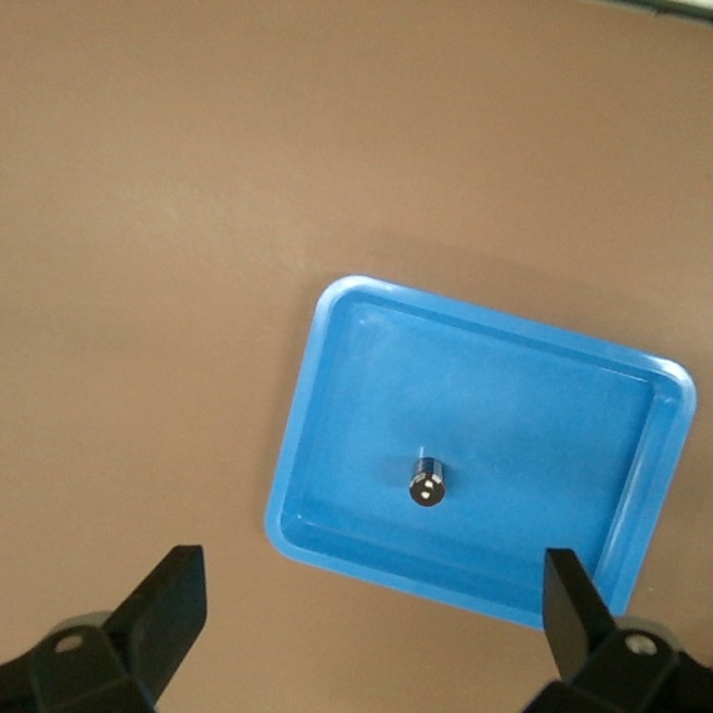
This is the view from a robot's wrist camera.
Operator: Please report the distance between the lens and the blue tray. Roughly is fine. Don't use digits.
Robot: fifty-two centimetres
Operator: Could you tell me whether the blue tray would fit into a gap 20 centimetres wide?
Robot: no
